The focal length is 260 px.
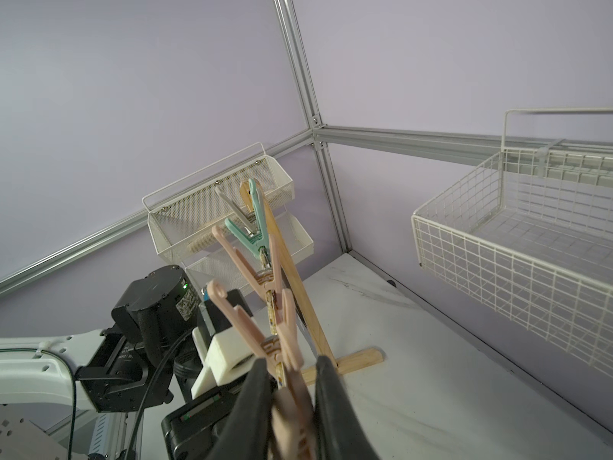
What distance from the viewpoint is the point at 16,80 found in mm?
432

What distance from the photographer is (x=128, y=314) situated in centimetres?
22.0

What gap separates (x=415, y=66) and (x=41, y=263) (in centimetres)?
81.7

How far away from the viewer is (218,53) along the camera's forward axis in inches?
22.44

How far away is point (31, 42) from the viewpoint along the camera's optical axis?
0.426 m

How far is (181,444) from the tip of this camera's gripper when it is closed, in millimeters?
139

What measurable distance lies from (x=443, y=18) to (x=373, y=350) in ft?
1.836

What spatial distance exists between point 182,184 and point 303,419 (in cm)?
64.2

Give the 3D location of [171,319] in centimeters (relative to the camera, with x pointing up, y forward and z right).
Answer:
(-7.5, 22.4, -12.2)

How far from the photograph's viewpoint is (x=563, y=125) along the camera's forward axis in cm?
29.0

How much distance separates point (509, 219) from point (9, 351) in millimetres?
608

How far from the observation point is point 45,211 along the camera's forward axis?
51.3 cm

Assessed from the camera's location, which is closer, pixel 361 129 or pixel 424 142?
pixel 424 142

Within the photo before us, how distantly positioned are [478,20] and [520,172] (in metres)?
0.174

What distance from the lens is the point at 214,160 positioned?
638 millimetres

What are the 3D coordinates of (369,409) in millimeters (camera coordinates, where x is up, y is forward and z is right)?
(-320, 510, 118)

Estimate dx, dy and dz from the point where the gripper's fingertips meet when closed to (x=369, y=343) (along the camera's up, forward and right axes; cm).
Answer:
(-19.6, 51.8, 15.0)

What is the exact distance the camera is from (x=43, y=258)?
0.533 m

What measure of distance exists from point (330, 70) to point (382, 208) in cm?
32.1

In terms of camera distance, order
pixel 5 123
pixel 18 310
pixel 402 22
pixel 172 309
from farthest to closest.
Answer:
1. pixel 18 310
2. pixel 5 123
3. pixel 402 22
4. pixel 172 309

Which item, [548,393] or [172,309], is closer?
[172,309]

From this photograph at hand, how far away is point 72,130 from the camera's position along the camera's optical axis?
19.38 inches

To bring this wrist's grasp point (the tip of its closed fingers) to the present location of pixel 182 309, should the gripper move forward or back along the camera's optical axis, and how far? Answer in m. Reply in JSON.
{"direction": "forward", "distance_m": 0.135}

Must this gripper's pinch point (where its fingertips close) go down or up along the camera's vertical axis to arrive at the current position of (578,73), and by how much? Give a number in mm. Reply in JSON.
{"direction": "up", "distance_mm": 188}

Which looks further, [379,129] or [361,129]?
[361,129]

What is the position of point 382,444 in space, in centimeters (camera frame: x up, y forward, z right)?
(-34.5, 46.3, 12.8)

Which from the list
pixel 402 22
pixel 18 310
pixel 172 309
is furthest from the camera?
pixel 18 310
